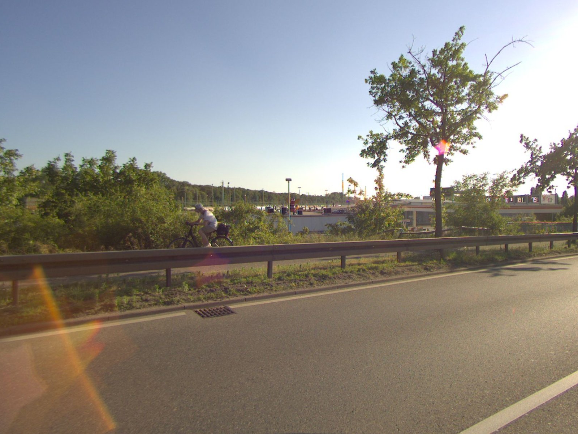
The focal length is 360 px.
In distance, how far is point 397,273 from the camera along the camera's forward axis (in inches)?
320

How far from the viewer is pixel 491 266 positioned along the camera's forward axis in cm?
996

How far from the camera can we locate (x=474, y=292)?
670 cm

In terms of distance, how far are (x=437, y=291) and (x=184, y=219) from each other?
23.6ft

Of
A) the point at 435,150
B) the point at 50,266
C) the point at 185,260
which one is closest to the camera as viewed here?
the point at 50,266

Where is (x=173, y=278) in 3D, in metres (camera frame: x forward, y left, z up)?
(6.72, 2.13, -1.09)

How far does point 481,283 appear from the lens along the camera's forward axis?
298 inches

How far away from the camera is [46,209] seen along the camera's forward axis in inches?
450

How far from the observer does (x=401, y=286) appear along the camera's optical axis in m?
7.17

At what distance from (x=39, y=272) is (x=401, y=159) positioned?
1051 centimetres

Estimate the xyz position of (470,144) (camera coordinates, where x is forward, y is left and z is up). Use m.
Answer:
(12.55, -6.57, 2.50)

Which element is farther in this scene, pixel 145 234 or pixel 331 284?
pixel 145 234

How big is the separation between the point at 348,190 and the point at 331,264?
8.36m

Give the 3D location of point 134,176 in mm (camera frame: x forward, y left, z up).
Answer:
(12655, 5342, 1360)

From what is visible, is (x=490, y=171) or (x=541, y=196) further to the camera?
(x=541, y=196)

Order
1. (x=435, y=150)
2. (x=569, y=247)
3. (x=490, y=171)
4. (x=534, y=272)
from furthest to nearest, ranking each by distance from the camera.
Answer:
(x=490, y=171) → (x=569, y=247) → (x=435, y=150) → (x=534, y=272)

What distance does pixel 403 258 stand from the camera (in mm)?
10343

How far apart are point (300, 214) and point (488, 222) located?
22306 mm

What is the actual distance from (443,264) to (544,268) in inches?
122

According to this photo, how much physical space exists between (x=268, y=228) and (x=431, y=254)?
21.0 feet

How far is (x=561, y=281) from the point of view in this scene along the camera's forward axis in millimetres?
7916

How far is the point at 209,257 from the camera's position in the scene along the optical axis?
20.2 feet

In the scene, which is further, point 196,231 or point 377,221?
point 377,221
